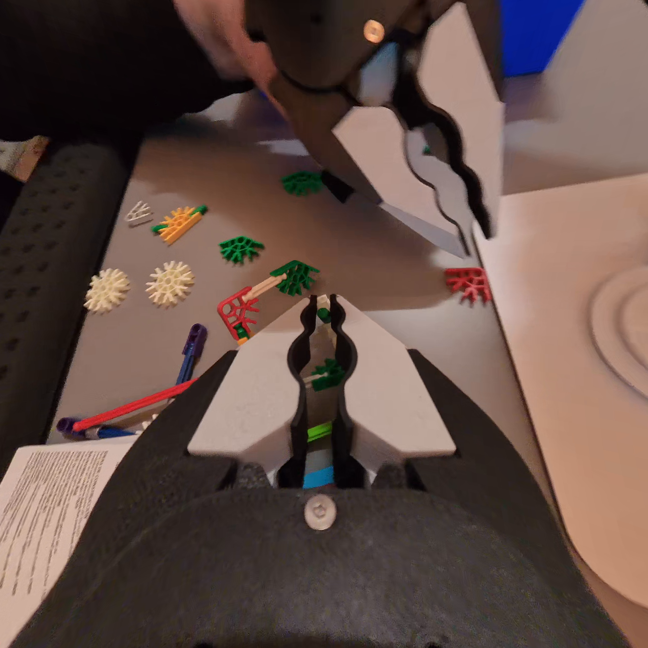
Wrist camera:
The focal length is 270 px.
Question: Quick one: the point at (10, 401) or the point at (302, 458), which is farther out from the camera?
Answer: point at (10, 401)

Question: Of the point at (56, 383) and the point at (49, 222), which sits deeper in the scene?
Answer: point at (49, 222)

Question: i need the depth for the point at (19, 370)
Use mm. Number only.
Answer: 189

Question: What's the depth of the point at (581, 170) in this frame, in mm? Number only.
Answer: 198

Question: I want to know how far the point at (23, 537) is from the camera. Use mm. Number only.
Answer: 146

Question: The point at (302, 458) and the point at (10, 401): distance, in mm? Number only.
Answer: 200

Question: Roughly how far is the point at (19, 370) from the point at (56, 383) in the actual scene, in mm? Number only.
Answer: 22

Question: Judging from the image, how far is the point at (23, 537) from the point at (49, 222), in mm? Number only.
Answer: 235

